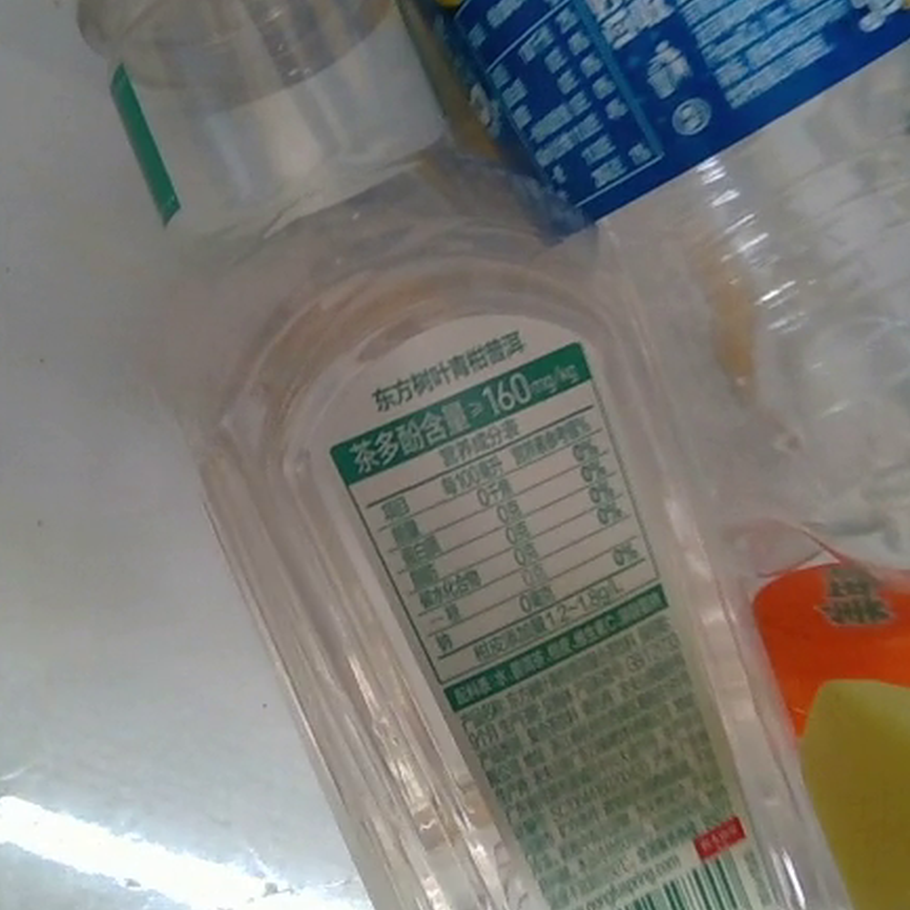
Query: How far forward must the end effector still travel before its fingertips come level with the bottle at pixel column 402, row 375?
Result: Still 0.9 cm.
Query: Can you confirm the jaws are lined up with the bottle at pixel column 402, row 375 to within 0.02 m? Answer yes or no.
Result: no
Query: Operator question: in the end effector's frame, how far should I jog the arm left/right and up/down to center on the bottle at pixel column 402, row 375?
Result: You'd move 0.1 cm right and 3.9 cm up.
